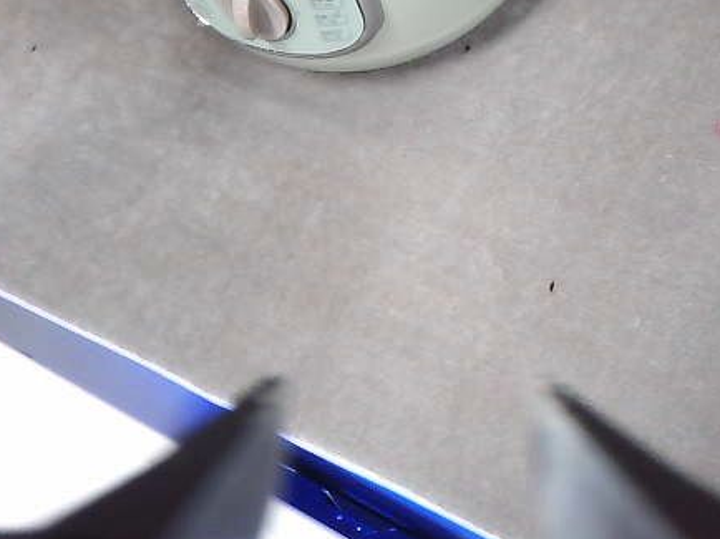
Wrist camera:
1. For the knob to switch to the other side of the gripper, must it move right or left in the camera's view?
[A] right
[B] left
[A] right
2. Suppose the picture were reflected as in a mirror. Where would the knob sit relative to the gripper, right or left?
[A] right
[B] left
[A] right
